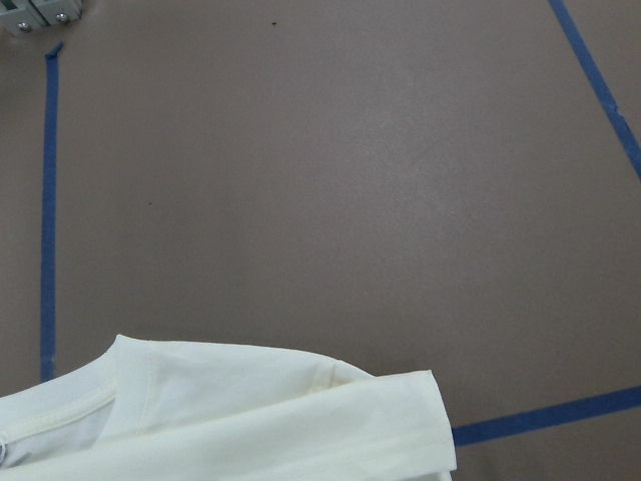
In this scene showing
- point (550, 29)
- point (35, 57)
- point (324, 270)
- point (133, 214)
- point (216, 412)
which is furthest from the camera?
point (35, 57)

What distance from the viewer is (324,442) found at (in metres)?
0.26

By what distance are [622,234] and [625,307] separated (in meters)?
0.05

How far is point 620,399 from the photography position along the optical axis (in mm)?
251

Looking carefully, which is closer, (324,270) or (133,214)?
(324,270)

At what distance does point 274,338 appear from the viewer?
0.926 ft

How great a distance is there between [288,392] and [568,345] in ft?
0.53

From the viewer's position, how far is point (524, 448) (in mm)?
247

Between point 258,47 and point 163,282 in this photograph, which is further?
point 258,47

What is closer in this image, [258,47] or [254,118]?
[254,118]

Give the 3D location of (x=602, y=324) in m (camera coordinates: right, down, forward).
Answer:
(0.162, 0.049, 0.266)

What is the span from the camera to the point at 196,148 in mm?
337

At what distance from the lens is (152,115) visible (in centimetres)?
35.2

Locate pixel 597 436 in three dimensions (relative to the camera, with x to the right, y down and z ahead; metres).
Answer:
(0.147, 0.105, 0.246)

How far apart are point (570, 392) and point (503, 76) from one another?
8.54 inches

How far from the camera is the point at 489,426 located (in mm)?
253

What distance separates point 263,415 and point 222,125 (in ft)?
0.67

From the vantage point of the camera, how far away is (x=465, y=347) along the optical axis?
0.27 metres

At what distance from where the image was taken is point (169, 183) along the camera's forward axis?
0.33 m

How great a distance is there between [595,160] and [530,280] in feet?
0.32

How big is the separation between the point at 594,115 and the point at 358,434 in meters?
0.26

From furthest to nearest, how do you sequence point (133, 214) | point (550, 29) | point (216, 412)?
point (550, 29), point (133, 214), point (216, 412)

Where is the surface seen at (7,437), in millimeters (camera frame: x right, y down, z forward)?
(-187, 118, 273)
